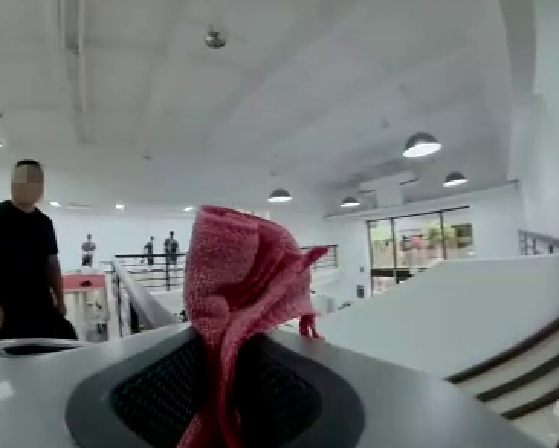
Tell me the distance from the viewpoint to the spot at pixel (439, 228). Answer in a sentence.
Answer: I'd estimate 5.81 metres.
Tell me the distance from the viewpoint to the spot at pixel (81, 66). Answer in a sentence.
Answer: I'd estimate 1.63 metres.
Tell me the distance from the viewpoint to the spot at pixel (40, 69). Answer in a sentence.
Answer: I'd estimate 1.43 metres.
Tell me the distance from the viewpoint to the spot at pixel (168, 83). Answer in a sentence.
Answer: I'd estimate 2.59 metres.
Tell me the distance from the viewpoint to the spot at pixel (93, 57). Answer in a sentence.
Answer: I'd estimate 1.71 metres.
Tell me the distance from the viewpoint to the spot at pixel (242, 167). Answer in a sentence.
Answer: I'd estimate 5.40 metres.
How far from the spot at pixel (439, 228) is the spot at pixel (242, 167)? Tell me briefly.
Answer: Straight line: 5.38 metres.
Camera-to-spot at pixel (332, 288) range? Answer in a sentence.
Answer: It's about 7.78 metres away.
